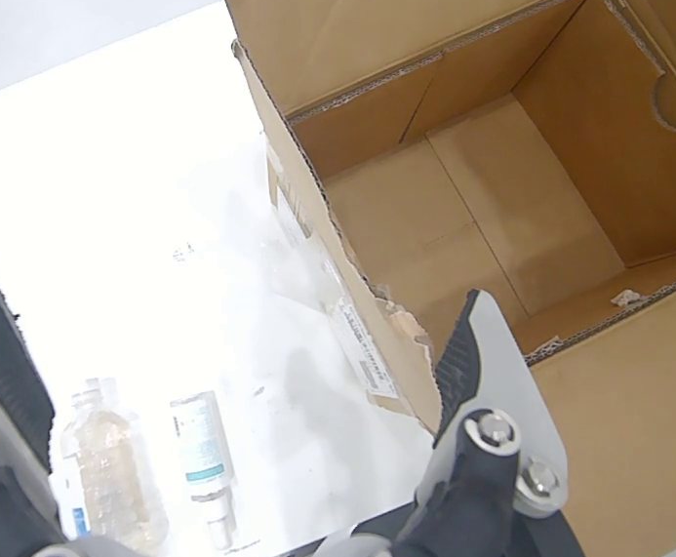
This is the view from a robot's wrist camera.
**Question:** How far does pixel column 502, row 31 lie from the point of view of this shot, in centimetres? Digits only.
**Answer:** 40.2

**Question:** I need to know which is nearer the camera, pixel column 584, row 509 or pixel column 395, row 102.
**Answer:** pixel column 584, row 509

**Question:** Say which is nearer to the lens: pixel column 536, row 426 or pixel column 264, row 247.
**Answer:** pixel column 536, row 426

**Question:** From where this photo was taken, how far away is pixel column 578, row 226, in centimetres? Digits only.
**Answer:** 53.1

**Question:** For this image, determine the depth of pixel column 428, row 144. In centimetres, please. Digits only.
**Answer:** 53.4

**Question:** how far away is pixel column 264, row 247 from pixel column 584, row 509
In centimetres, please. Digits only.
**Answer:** 34.2

